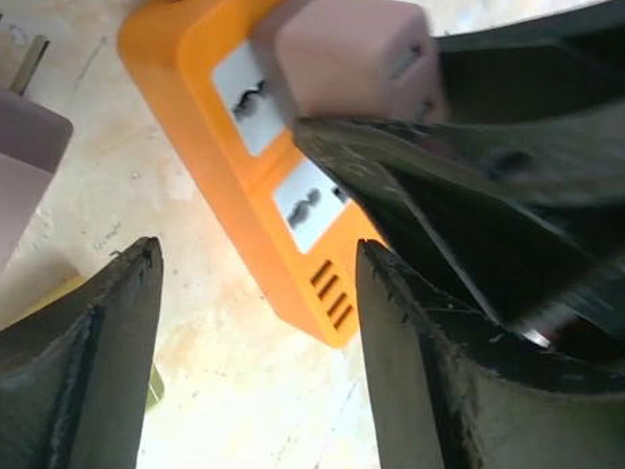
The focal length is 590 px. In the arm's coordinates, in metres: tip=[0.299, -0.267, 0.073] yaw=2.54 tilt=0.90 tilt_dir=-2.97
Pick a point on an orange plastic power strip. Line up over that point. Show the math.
Orange plastic power strip: at (290, 219)
Where the gripper would land: (132, 195)
Gap right in the picture ~ 0.044 m
Gap up in the picture ~ -0.010 m
Picture right, in the arm's axes = (cos(yaw), sin(yaw)) = (cos(2.54), sin(2.54)) = (-0.824, 0.566)
Picture up, in the arm's axes = (-sin(yaw), cos(yaw)) = (-0.566, -0.824)
Move = gap right * picture right + gap up * picture up = 0.044 * (-0.824, 0.566) + (-0.010) * (-0.566, -0.824) = (-0.031, 0.033) m
Goal = tip + move = (0.299, -0.267) + (-0.031, 0.033) = (0.268, -0.234) m
Length of the move = sqrt((-0.031)**2 + 0.033**2) = 0.045 m
Lined up before moving (within 0.02 m)? 0.045 >= 0.02, so no
